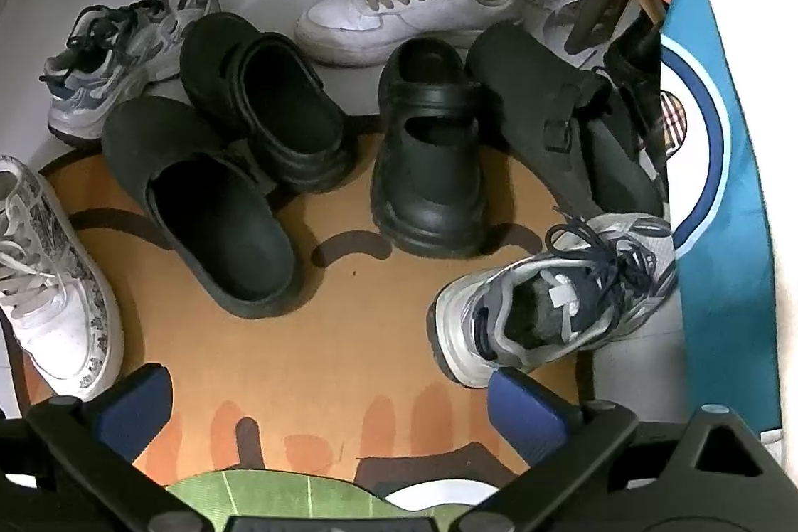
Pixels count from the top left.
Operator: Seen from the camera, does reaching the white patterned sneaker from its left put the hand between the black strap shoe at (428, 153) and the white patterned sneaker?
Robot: No
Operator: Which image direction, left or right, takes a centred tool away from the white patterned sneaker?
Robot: Right
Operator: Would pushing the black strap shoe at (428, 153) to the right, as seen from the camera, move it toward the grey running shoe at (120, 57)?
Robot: No
